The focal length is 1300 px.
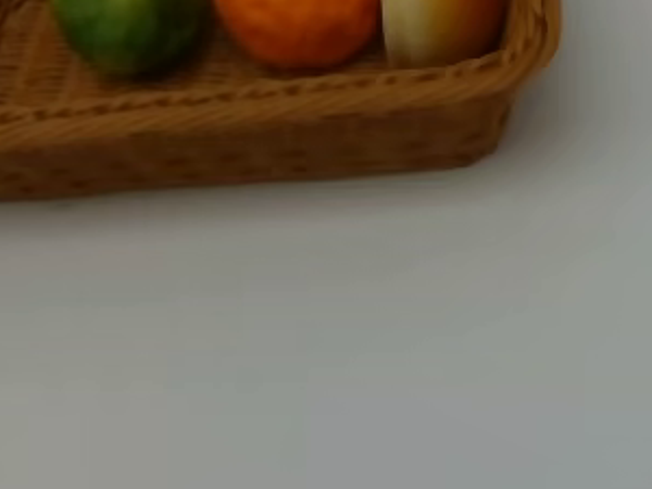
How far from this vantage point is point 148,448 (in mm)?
425

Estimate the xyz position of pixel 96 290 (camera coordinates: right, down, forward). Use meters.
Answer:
(-0.082, 0.016, 0.479)

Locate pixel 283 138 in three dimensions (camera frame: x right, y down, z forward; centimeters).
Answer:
(-1.5, -3.8, 46.9)

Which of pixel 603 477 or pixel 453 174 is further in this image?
pixel 453 174

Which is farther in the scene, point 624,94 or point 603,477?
point 624,94

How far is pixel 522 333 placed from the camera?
0.431 meters

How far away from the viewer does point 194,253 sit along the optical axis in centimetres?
48.4

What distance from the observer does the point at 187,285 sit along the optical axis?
47.2cm

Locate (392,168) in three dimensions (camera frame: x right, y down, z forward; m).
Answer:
(0.025, -0.029, 0.491)

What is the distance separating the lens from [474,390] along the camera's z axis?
1.373ft

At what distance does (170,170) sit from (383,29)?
0.108m

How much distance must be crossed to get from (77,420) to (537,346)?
0.153 meters

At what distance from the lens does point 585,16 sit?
544 mm

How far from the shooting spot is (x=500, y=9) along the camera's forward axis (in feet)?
1.619

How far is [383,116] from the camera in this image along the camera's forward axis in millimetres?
453

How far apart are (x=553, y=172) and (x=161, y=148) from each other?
0.469 ft

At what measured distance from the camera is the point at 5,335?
0.470 m

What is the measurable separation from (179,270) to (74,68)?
0.128m

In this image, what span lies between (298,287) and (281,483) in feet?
0.266

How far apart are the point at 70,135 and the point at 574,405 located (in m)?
0.189
